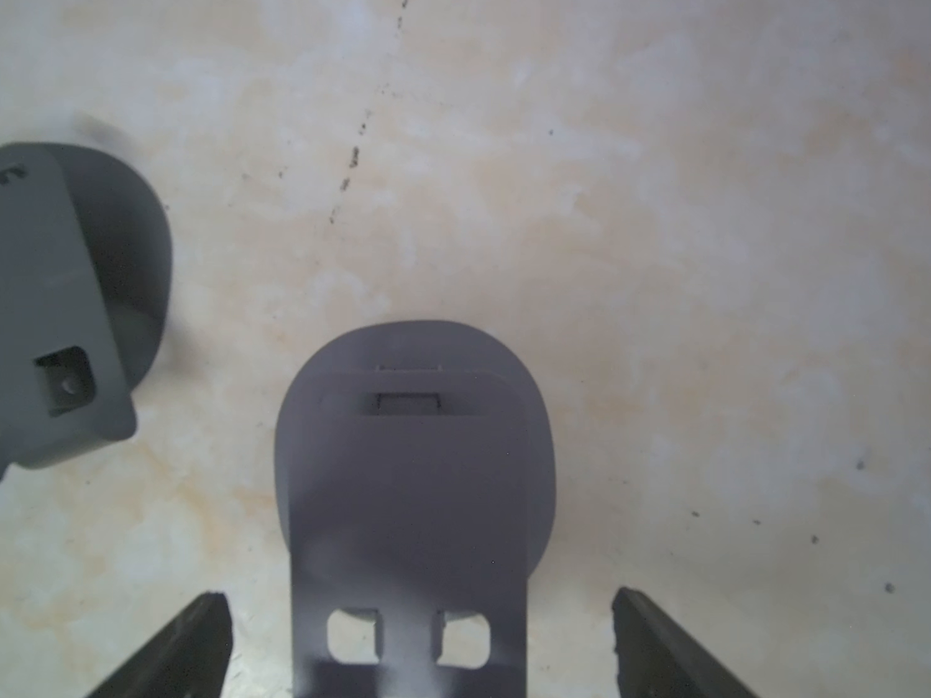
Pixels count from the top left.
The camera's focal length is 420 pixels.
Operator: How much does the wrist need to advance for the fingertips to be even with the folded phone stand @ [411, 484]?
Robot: Approximately 1.7 centimeters
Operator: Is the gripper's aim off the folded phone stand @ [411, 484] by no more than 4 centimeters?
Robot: Yep
